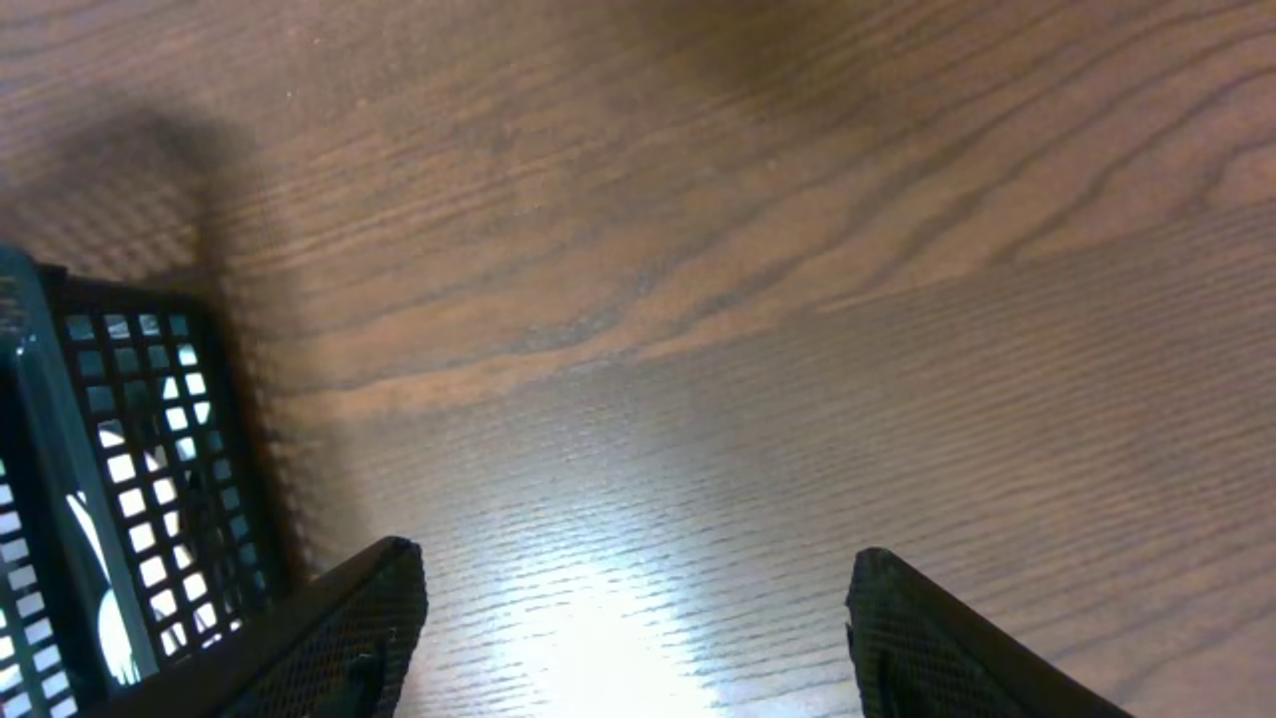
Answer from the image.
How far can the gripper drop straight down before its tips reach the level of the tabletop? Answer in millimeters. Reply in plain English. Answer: The fingertips are 170 mm off the tabletop.
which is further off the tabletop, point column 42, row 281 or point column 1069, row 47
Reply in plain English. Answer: Of point column 42, row 281 and point column 1069, row 47, point column 42, row 281 is higher.
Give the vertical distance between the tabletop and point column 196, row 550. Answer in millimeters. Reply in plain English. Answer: Point column 196, row 550 is 50 mm above the tabletop.
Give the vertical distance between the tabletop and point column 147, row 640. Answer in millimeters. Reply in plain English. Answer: Point column 147, row 640 is 87 mm above the tabletop.
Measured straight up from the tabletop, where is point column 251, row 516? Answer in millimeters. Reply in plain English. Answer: Relative to the tabletop, the height of point column 251, row 516 is 15 mm.
